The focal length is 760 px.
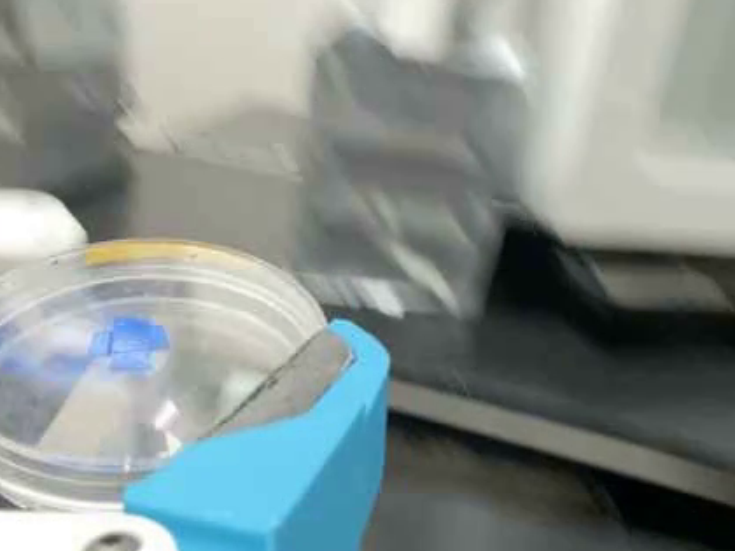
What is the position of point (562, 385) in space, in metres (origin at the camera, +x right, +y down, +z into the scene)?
(0.075, 0.042, 0.294)

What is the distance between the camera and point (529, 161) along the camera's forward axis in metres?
0.33

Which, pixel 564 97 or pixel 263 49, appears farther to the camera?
pixel 263 49

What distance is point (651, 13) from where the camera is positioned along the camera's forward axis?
1.006ft

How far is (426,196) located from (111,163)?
0.21 metres

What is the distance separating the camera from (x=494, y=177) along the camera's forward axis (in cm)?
32.0

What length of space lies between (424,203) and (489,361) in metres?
0.07

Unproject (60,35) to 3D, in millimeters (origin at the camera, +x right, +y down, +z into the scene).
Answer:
(-149, -116, 370)

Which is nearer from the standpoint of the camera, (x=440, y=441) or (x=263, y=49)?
(x=440, y=441)

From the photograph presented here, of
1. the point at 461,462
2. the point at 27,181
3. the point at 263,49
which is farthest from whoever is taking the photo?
the point at 263,49

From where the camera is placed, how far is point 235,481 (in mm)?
80

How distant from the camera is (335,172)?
32.4 cm

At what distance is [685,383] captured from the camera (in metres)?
0.31

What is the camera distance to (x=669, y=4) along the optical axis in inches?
12.09

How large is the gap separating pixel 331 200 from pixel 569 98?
107 millimetres

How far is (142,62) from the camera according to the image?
1.23 metres

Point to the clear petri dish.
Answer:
[81, 392]

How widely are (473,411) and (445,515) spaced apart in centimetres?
5.1
